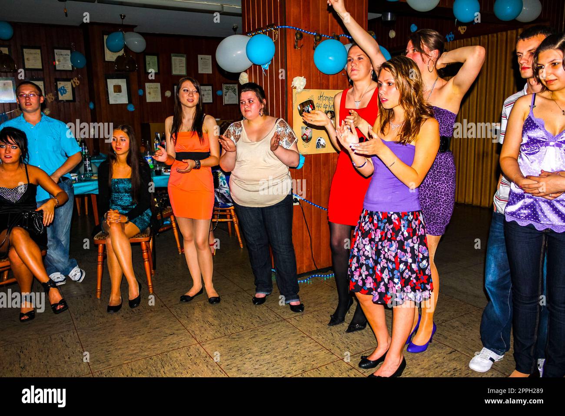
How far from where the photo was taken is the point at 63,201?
336 cm

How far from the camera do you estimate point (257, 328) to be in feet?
9.82

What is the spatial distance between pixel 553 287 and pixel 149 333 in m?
2.42

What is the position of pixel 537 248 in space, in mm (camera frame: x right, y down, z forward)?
(1194, 190, 2008)

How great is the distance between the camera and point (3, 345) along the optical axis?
283cm

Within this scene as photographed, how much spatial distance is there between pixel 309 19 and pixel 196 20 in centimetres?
504

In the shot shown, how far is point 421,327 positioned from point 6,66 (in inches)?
279

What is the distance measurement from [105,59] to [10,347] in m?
6.65

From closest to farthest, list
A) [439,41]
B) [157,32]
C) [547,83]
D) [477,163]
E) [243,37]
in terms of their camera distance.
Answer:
[547,83] < [439,41] < [243,37] < [477,163] < [157,32]

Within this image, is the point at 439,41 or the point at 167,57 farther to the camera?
the point at 167,57

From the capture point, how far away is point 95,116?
8414 millimetres

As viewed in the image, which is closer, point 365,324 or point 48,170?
point 365,324

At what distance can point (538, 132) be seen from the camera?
1936 millimetres

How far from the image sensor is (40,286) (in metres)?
3.89

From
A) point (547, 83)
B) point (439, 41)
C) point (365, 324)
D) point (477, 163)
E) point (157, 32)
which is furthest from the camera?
point (157, 32)

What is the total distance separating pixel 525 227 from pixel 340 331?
54.8 inches

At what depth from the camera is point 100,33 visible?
26.1ft

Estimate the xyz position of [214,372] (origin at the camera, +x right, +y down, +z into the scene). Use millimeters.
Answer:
(-391, 946, 2471)

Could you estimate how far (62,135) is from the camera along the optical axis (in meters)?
3.68

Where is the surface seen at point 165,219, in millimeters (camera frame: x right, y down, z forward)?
(-1660, 170, 6109)

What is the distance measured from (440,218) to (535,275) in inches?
22.6

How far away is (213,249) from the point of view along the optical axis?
4488 millimetres

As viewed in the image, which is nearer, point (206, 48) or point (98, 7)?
point (98, 7)
